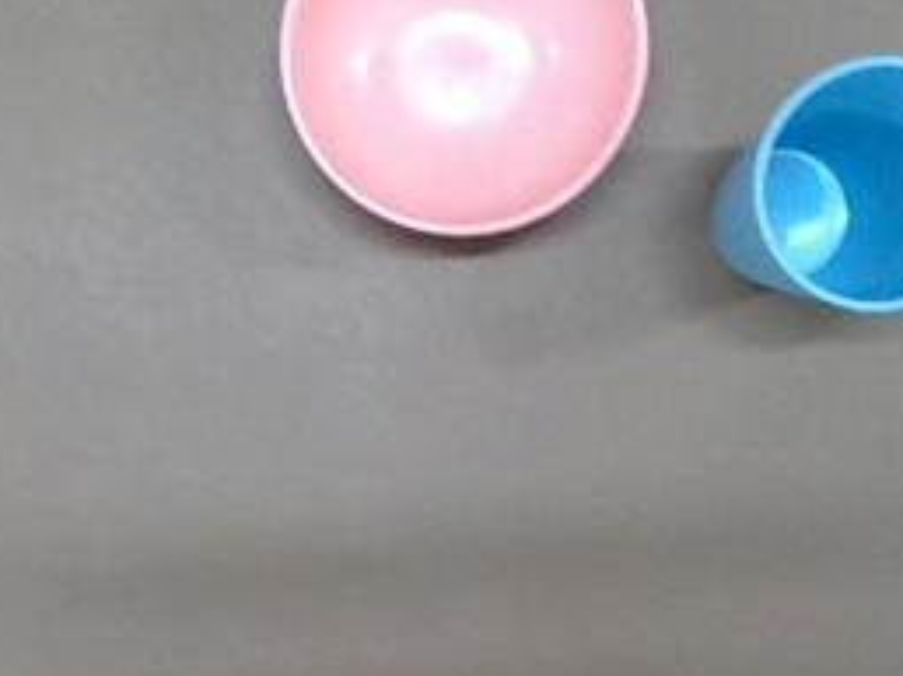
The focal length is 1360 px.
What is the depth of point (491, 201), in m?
0.53
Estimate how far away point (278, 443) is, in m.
0.57
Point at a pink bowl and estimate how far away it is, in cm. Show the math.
Pixel: (460, 33)
Opposite edges: (281, 49), (645, 49)
Size in the image = 645 - 281 = 364 px
Real size ≈ 13.6 cm
Depth = focal length × real size / size in the image = 1360 × 13.6 / 364 = 50.8 cm
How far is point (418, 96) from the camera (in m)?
0.55
